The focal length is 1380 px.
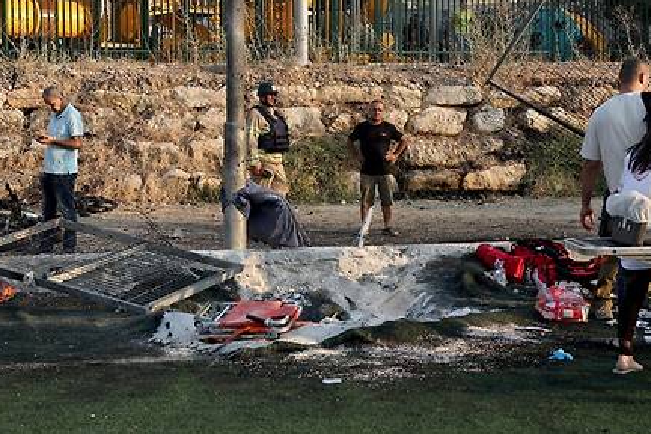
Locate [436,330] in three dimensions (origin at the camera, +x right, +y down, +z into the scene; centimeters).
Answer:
(69, 71, 864)

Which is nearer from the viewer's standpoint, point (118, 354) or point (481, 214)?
point (118, 354)

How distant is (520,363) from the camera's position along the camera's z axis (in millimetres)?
7839

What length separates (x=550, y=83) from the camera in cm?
1753

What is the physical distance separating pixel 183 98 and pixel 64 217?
4.85 m

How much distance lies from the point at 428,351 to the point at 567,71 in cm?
1022

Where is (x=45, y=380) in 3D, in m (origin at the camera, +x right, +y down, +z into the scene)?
(-1.52, 0.89, 7.57)

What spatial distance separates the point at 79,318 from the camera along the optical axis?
30.8 ft

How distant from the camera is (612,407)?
6855 millimetres

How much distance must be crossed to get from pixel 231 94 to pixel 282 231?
1184 mm

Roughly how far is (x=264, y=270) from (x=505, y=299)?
179cm

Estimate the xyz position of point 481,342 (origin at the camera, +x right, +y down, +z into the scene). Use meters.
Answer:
(0.95, 0.77, 8.46)

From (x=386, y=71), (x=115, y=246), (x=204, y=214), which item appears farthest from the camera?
(x=386, y=71)

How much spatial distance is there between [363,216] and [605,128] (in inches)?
193

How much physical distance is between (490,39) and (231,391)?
1160cm

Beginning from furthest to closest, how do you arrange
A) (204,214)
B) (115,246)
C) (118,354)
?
(204,214)
(115,246)
(118,354)

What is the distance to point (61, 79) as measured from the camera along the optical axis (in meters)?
16.0

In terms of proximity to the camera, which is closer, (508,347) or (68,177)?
(508,347)

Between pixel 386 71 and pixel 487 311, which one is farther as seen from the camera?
pixel 386 71

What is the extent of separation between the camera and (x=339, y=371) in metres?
7.67

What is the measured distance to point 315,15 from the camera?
1820 cm

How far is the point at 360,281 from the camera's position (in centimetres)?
1028

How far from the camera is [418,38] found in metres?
18.4
